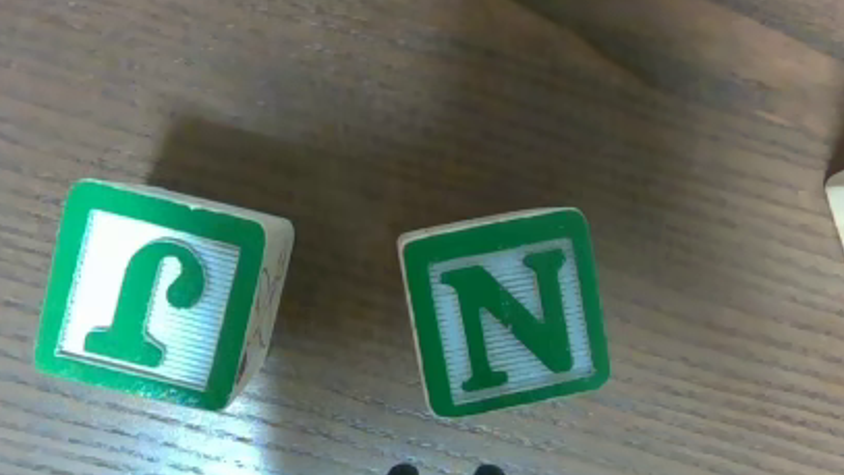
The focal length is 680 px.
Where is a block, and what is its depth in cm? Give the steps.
Location: (169, 266)
Edges: (140, 393), (185, 196)
Size in the image = √((185 − 140)² + (393 − 196)²) = 202 px
Real size ≈ 3.0 cm
Distance = focal length × real size ÷ size in the image = 680 × 3.0 ÷ 202 = 10.1 cm
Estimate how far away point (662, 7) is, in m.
0.133
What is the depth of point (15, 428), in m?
0.130
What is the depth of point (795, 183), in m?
0.138
